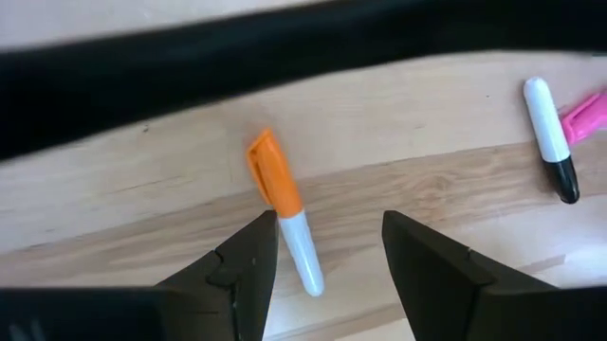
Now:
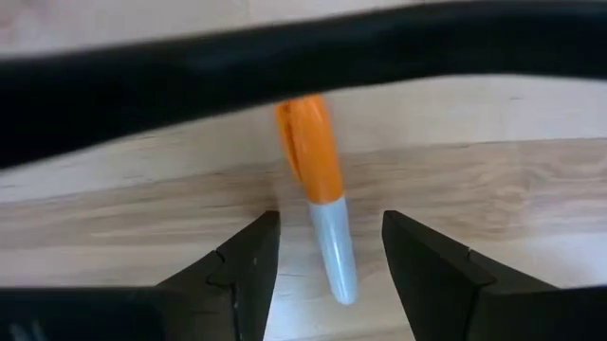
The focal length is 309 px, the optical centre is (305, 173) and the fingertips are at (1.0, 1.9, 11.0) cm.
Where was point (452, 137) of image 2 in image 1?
[377, 159]
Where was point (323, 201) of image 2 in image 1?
[288, 215]
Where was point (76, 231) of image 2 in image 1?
[100, 260]
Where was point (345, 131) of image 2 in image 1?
[297, 162]
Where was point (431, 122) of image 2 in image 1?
[359, 150]
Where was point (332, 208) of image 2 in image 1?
[295, 220]
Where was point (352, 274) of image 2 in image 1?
[318, 271]
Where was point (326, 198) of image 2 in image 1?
[290, 213]
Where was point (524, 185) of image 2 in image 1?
[438, 187]
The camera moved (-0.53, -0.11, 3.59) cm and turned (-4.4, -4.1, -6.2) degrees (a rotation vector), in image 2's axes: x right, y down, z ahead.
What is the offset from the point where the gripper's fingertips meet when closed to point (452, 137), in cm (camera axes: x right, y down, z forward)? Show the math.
Same point in image 1: (377, 159)
Lens distortion: small
Without the rotation = (377, 159) rotated by (4.4, 4.1, 6.2) degrees = (404, 144)
Disparity in x = 404 − 452 = -48 px
Pixels from centre = 404 − 305 = 99 px
Depth = (focal length × move right − pixels from centre × move ahead) ÷ disparity = (309 × (-0.53) − 99 × 3.59) ÷ (-48) = (-163.77 − 355.41) ÷ (-48) = -519.18 ÷ (-48) = 10.8 cm
Right of the camera = (x − centre x) × depth ÷ focal length = (452 − 305) × 10.8 ÷ 309 = 5.1 cm
Down from the camera = (y − centre y) × depth ÷ focal length = (137 − 173) × 10.8 ÷ 309 = -1.3 cm
Offset = (right, down, depth) − fingertips = (5.1, -1.3, 10.8) − (1.0, 1.9, 11.0) = (4.1, -3.2, -0.2) cm
Would the fingertips close on that exact spot? no
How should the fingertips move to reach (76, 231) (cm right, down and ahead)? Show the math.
Same point in image 1: (100, 260)
Lens distortion: small
Without the rotation = (100, 260) rotated by (4.4, 4.1, 6.2) degrees = (127, 212)
Disparity in x = 127 − 76 = 51 px
Pixels from centre = 127 − 305 = -178 px
Depth = (focal length × move right − pixels from centre × move ahead) ÷ disparity = (309 × (-0.53) − (-178) × 3.59) ÷ 51 = (-163.77 − (-639.02)) ÷ 51 = 475.25 ÷ 51 = 9.3 cm
Right of the camera = (x − centre x) × depth ÷ focal length = (76 − 305) × 9.3 ÷ 309 = -6.9 cm
Down from the camera = (y − centre y) × depth ÷ focal length = (231 − 173) × 9.3 ÷ 309 = 1.7 cm
Offset = (right, down, depth) − fingertips = (-6.9, 1.7, 9.3) − (1.0, 1.9, 11.0) = (-7.9, -0.2, -1.7) cm
Would the fingertips close on that exact spot? no
